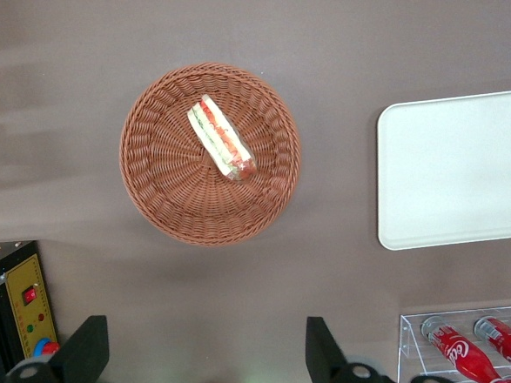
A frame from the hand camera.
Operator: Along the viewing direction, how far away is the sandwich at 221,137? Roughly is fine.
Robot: 49 cm
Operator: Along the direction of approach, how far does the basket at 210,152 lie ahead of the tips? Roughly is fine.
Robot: 34 cm
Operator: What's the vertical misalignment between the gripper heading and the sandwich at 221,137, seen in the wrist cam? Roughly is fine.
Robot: up by 11 cm
